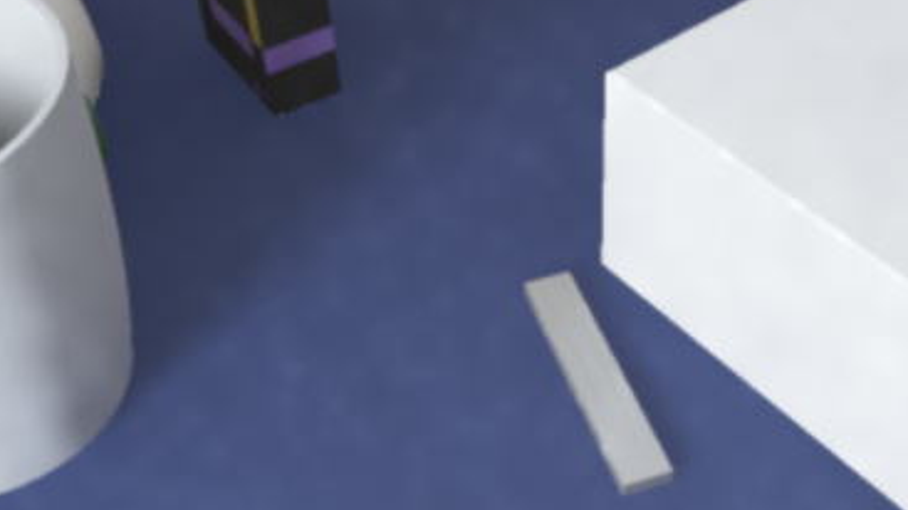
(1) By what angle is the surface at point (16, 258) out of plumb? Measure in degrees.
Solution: 1
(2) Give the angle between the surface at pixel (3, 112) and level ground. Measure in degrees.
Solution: 87
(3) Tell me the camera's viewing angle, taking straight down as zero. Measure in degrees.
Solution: 46
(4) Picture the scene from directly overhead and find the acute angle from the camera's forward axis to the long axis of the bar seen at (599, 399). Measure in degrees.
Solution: 14
